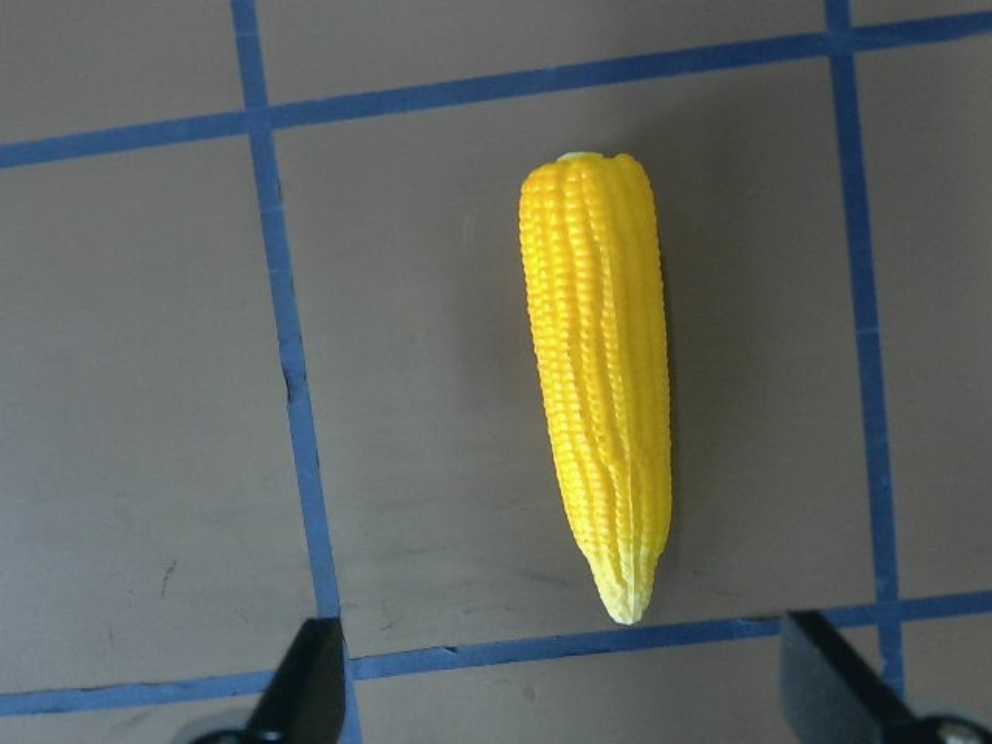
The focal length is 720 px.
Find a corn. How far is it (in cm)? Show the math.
Position in the image: (586, 202)
Edge pixels: (579, 154), (632, 624)
Apparent span = sqrt((632 - 579)^2 + (624 - 154)^2) = 473 px
Physical span: about 18.3 cm
Distance from the camera = focal length * physical span / apparent span = 720 * 18.3 / 473 = 27.9 cm
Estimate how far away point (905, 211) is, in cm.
29.4
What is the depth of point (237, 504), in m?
0.313
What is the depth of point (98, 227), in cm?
30.3
